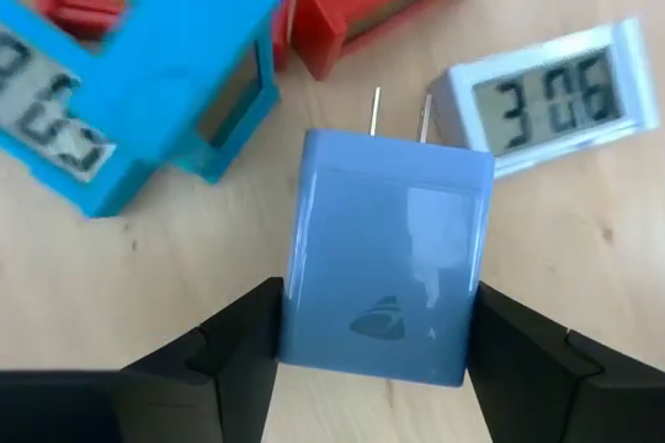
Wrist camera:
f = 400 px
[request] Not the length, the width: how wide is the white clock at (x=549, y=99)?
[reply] 3.3 cm
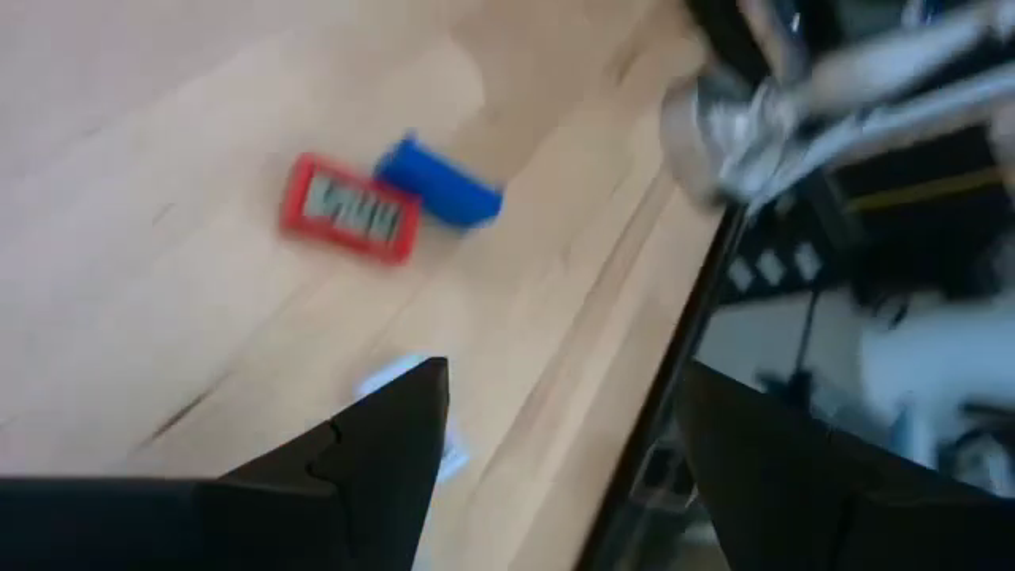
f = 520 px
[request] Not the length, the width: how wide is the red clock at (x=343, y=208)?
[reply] 3.4 cm
